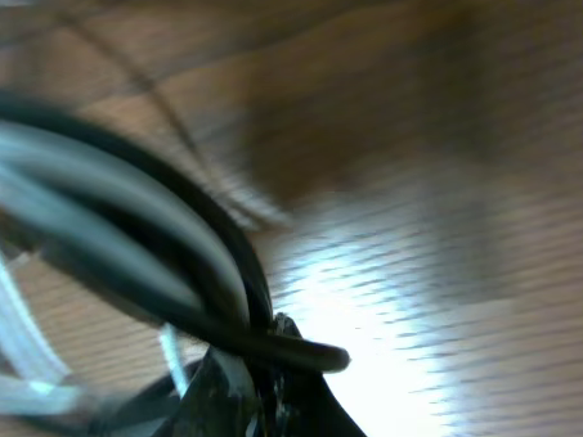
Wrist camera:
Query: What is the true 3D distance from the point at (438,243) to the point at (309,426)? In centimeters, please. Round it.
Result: The distance is about 9 centimeters.
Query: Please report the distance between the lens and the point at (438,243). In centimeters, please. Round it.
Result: It's about 13 centimeters away.
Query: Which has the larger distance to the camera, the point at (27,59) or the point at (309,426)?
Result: The point at (27,59), I'd say.
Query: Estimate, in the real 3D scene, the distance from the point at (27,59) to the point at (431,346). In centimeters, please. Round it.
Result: Around 16 centimeters.
